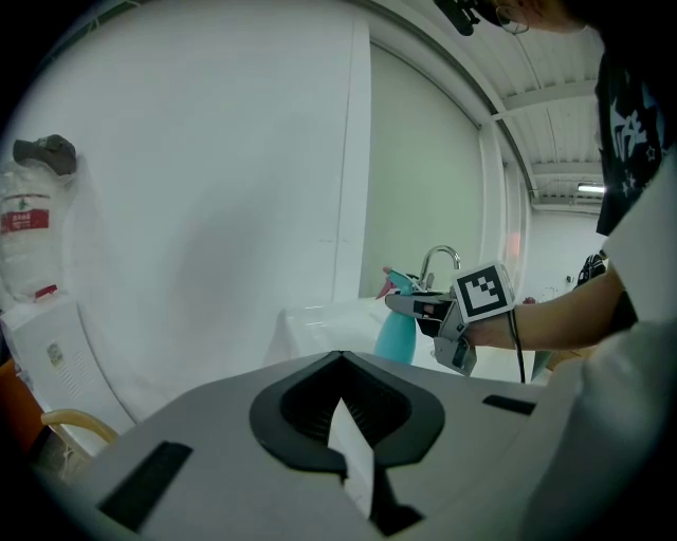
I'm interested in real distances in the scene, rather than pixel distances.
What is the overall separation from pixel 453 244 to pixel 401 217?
0.60 m

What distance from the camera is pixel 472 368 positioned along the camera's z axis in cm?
19.5

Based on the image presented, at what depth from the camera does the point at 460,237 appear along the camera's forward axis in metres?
1.07

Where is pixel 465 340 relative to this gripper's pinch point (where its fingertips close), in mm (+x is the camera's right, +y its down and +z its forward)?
(181, 53, 80)

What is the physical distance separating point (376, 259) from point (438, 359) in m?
0.55

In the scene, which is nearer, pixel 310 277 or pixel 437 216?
pixel 310 277

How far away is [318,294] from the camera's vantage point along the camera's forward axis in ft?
1.63

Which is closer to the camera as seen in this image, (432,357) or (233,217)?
(233,217)

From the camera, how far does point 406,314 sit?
24.2 cm

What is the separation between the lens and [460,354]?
19.1 cm

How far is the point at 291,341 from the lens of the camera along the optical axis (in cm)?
36.3

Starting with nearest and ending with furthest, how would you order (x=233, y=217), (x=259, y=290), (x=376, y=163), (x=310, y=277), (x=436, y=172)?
1. (x=233, y=217)
2. (x=259, y=290)
3. (x=310, y=277)
4. (x=376, y=163)
5. (x=436, y=172)

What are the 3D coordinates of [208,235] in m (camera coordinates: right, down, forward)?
(-0.343, -0.092, 0.348)

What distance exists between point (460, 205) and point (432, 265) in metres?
0.62

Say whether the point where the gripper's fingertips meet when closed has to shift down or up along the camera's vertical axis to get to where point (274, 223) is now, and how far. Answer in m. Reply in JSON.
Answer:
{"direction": "up", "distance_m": 0.181}

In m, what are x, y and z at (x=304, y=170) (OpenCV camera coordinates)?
(-0.103, -0.291, 0.418)

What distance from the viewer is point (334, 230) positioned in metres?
0.48

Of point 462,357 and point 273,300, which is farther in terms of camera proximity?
point 273,300

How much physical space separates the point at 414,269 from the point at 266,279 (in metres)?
0.76

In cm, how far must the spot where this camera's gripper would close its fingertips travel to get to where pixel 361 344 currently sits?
30.5

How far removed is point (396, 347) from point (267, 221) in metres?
0.43

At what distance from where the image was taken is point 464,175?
1034mm

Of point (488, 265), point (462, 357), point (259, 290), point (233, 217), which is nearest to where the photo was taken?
point (488, 265)

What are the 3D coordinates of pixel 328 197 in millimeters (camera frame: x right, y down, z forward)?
(-33, -222, 460)

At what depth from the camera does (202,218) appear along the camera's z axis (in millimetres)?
333

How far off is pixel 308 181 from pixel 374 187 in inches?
14.41

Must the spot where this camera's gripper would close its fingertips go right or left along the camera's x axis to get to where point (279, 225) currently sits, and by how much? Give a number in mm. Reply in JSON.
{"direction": "left", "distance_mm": 173}
